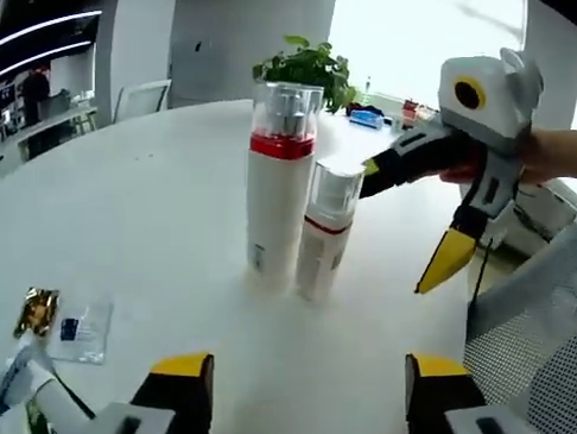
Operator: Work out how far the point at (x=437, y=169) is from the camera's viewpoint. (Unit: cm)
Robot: approximately 18.8 cm
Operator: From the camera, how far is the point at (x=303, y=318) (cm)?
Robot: approximately 19.5 cm
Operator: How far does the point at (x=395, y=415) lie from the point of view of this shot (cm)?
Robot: approximately 12.2 cm
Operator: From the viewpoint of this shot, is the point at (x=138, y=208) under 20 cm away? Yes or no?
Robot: no
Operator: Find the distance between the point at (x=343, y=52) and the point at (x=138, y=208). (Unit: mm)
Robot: approximately 2473 mm
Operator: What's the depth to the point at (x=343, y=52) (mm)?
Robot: approximately 2040 mm
